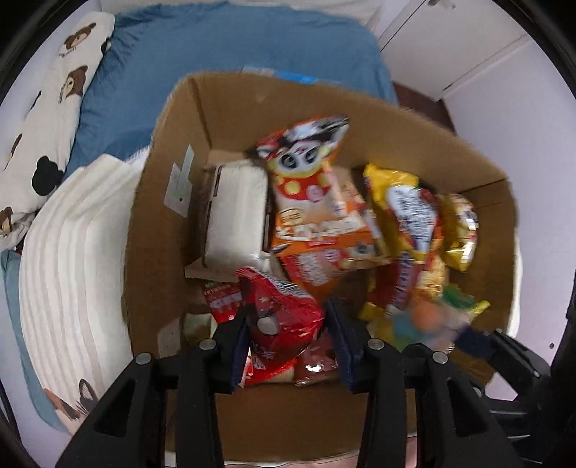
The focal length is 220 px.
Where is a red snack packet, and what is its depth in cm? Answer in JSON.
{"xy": [284, 319], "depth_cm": 9.4}
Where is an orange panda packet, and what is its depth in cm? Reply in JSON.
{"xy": [323, 238], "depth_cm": 16.5}
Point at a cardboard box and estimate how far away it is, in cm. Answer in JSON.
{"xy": [219, 114], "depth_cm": 13.5}
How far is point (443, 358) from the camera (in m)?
0.06
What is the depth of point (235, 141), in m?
0.17
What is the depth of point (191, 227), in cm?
16.9
